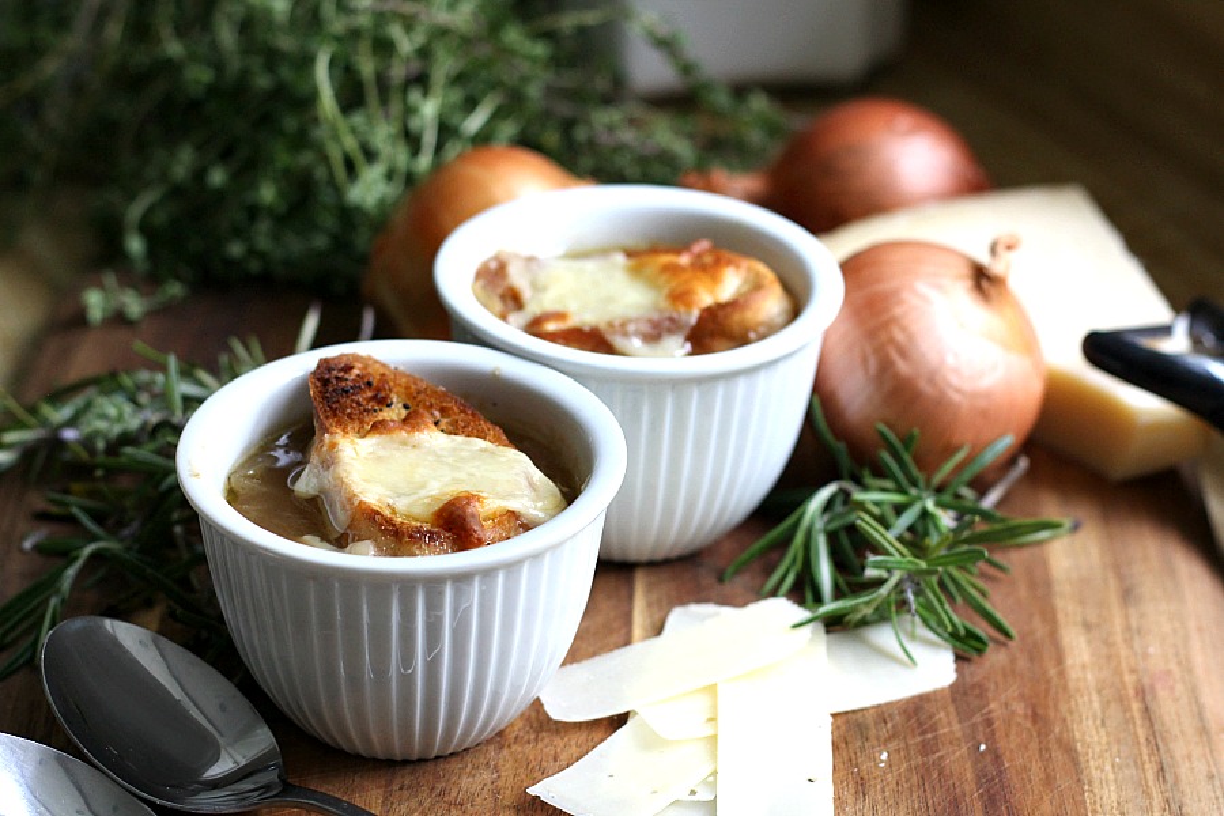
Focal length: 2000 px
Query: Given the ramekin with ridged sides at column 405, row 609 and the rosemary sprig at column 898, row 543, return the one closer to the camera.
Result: The ramekin with ridged sides
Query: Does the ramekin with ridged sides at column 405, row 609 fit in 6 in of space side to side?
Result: Yes
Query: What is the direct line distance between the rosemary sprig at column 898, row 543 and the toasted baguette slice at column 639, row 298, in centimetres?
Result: 8.4 cm
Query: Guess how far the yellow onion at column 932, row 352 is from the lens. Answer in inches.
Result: 19.6 in
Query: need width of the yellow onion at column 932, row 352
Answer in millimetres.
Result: 66 mm
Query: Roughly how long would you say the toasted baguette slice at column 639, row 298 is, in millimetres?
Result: 76 mm
